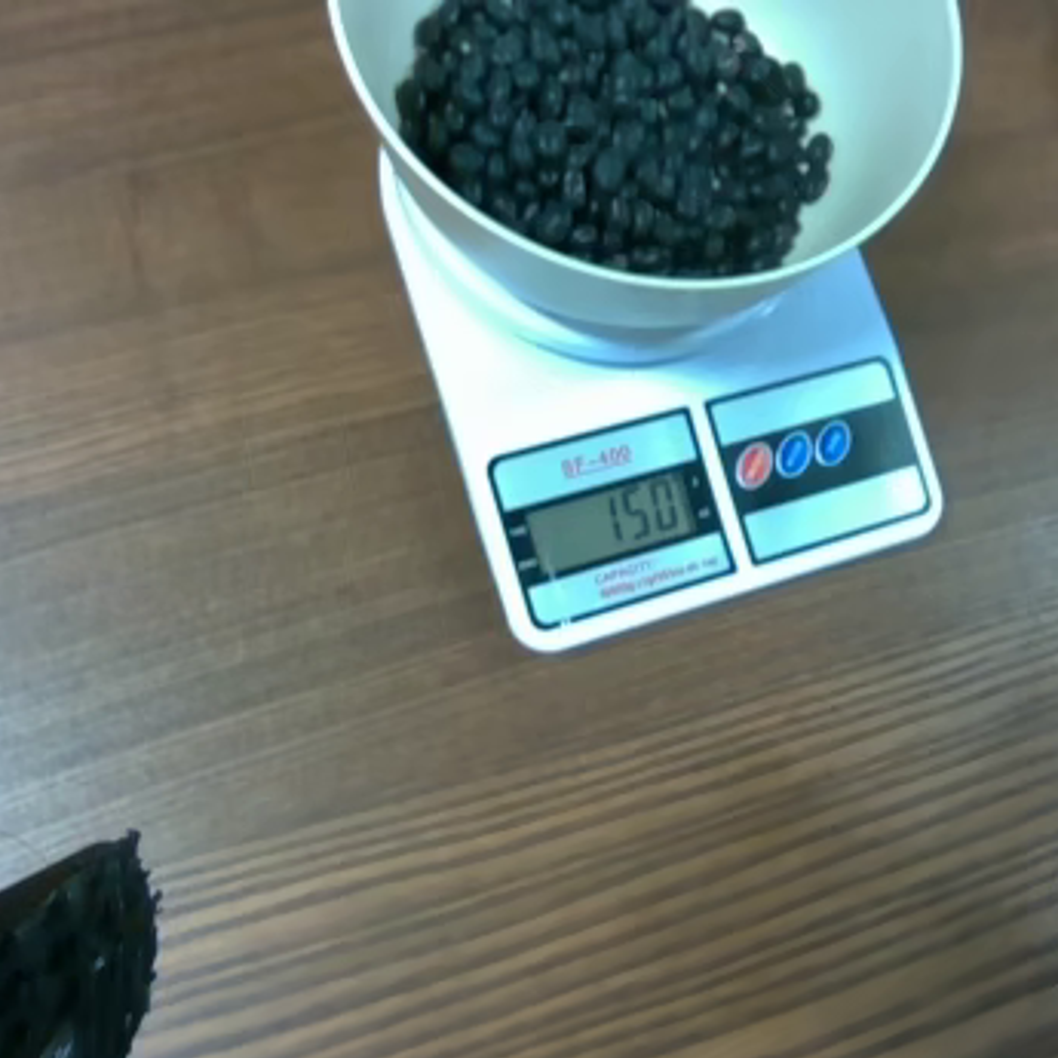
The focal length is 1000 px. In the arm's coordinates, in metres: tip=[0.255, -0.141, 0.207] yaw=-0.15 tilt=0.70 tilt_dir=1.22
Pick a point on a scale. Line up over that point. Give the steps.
Scale: at (700, 464)
Going straight down, the gripper lands at: (518, 821)
Error right in the image ≈ 0.053 m
Error up in the image ≈ 0.111 m
Image right, in the arm's axes = (cos(yaw), sin(yaw)) = (cos(-0.15), sin(-0.15)) = (0.989, -0.149)
Image up, in the arm's axes = (-sin(yaw), cos(yaw)) = (0.149, 0.989)
Move = error right × image right + error up × image up = 0.053 × (0.989, -0.149) + 0.111 × (0.149, 0.989) = (0.069, 0.102) m
Goal = tip + move = (0.255, -0.141) + (0.069, 0.102) = (0.324, -0.039) m
Length of the move = √(0.069² + 0.102²) = 0.123 m
Lined up to begin with (within 0.02 m)? 0.123 ≥ 0.02, so no
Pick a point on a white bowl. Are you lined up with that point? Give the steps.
White bowl: at (875, 47)
Going straight down, the gripper lands at: (518, 821)
Error right in the image ≈ 0.096 m
Error up in the image ≈ 0.229 m
Image right, in the arm's axes = (cos(yaw), sin(yaw)) = (cos(-0.15), sin(-0.15)) = (0.989, -0.149)
Image up, in the arm's axes = (-sin(yaw), cos(yaw)) = (0.149, 0.989)
Move = error right × image right + error up × image up = 0.096 × (0.989, -0.149) + 0.229 × (0.149, 0.989) = (0.129, 0.212) m
Goal = tip + move = (0.255, -0.141) + (0.129, 0.212) = (0.384, 0.071) m
Length of the move = √(0.129² + 0.212²) = 0.248 m
Lined up (within 0.02 m)? 0.248 ≥ 0.02, so no
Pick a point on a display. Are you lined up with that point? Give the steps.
Display: at (590, 532)
Going straight down, the gripper lands at: (518, 821)
Error right in the image ≈ 0.018 m
Error up in the image ≈ 0.088 m
Image right, in the arm's axes = (cos(yaw), sin(yaw)) = (cos(-0.15), sin(-0.15)) = (0.989, -0.149)
Image up, in the arm's axes = (-sin(yaw), cos(yaw)) = (0.149, 0.989)
Move = error right × image right + error up × image up = 0.018 × (0.989, -0.149) + 0.088 × (0.149, 0.989) = (0.031, 0.084) m
Goal = tip + move = (0.255, -0.141) + (0.031, 0.084) = (0.286, -0.057) m
Length of the move = √(0.031² + 0.084²) = 0.090 m
Lined up (within 0.02 m)? 0.090 ≥ 0.02, so no
